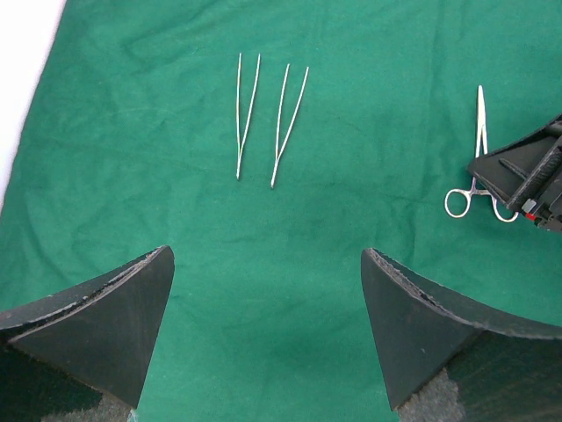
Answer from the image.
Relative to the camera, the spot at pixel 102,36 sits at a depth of 382mm.
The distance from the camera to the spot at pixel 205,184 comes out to 350mm.
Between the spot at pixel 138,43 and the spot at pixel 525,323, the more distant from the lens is the spot at pixel 138,43.
